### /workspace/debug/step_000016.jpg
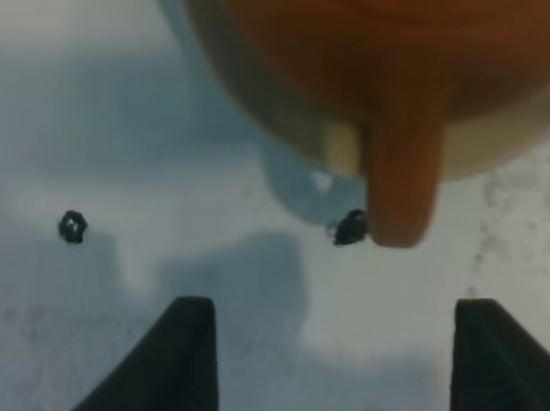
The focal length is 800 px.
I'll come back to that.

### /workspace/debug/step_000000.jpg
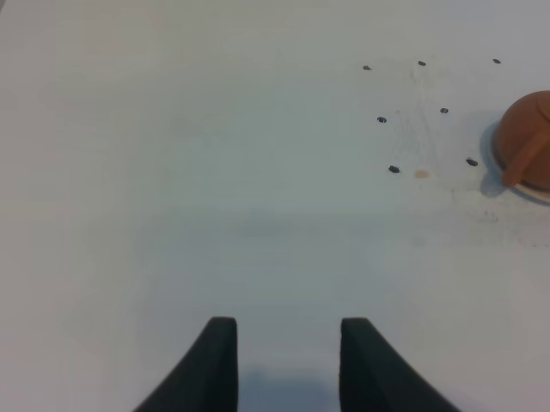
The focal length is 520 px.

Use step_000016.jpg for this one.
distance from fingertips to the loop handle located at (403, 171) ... 0.035 meters
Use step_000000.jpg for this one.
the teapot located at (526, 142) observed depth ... 0.422 meters
